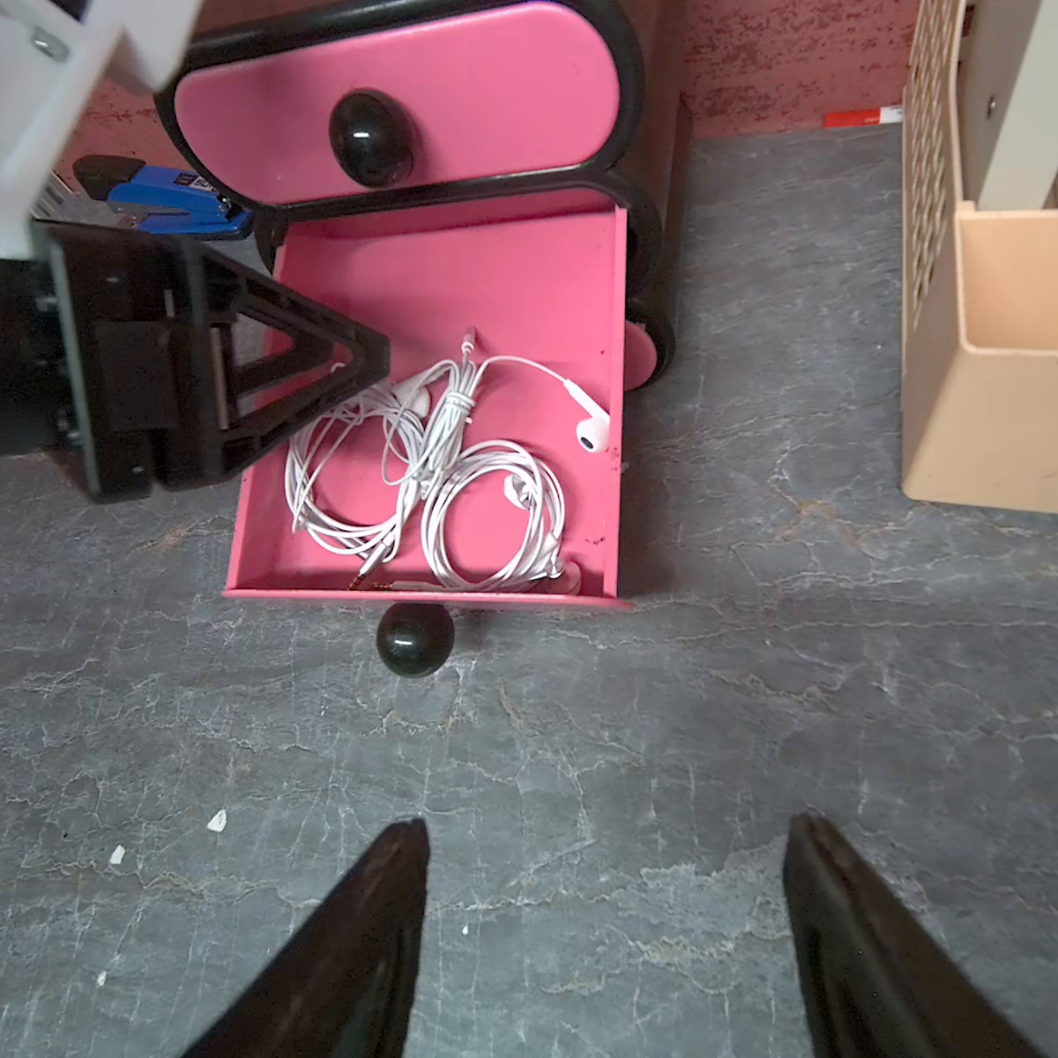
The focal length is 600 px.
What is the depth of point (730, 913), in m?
0.21
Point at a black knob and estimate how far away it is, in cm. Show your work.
Location: (370, 126)
Endpoints: (337, 159), (407, 118)
Span in pixels = √((407 − 337)² + (159 − 118)²) = 81 px
True span ≈ 2.9 cm
Depth = focal length × true span ÷ span in pixels = 600 × 2.9 ÷ 81 = 21.5 cm
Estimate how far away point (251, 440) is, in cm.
19.7
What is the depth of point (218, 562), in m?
0.34
